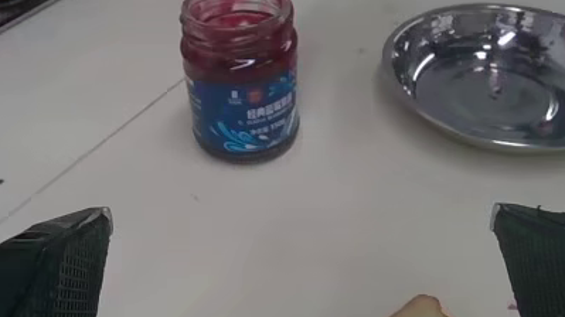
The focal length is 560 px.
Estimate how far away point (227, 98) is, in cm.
26.2
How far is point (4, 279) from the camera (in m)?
0.069
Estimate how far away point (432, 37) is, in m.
0.341
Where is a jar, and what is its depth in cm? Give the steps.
Location: (240, 40)
Opposite edges: (185, 71), (296, 69)
Apparent span = √((296 − 185)² + (71 − 69)²) = 111 px
Physical span ≈ 5.3 cm
Distance = focal length × physical span ÷ apparent span = 560 × 5.3 ÷ 111 = 26.7 cm
